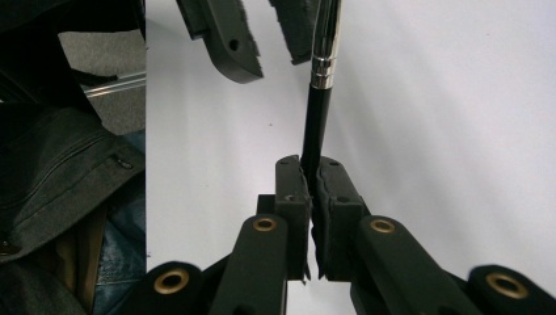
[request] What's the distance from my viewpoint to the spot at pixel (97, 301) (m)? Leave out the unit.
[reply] 0.262
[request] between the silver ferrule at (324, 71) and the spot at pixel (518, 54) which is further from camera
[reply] spot at pixel (518, 54)
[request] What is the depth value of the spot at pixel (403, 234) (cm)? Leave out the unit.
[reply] 7.0
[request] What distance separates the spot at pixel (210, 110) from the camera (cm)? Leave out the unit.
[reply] 23.7
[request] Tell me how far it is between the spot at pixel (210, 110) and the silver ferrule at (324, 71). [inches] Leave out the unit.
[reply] 6.7
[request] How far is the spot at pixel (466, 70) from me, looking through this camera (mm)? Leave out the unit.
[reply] 232
